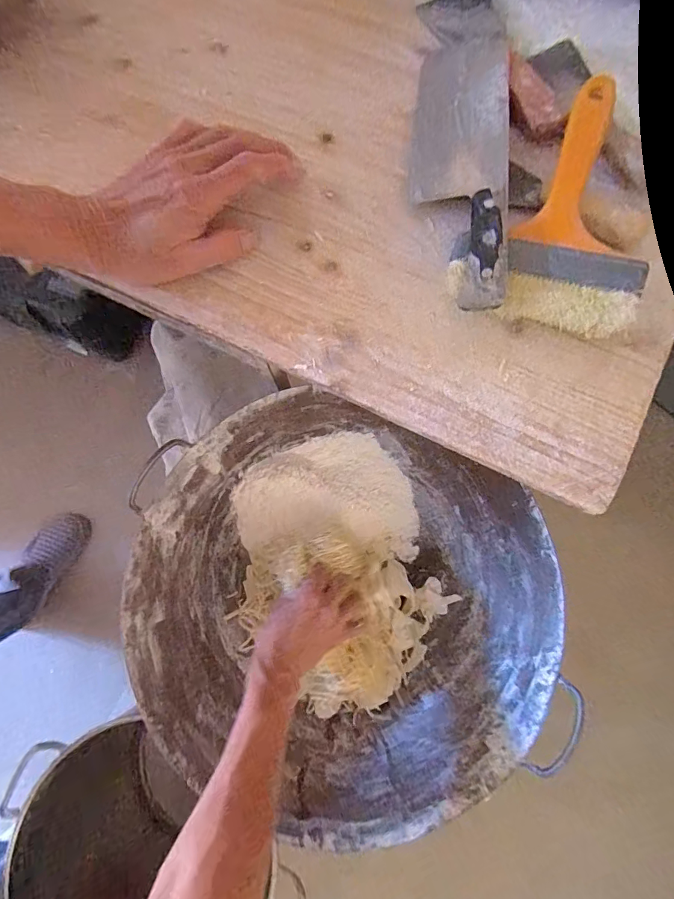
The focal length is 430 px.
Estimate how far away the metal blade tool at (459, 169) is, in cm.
34.3
